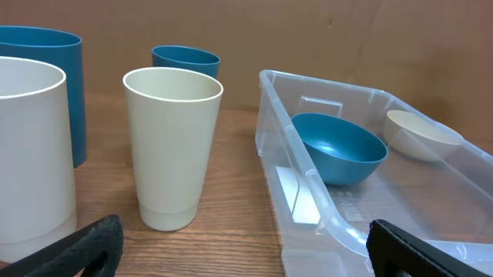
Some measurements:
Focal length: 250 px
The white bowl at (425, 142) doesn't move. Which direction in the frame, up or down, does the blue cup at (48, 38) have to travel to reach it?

down

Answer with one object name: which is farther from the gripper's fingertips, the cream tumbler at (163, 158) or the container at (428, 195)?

the container

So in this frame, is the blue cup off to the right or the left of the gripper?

left

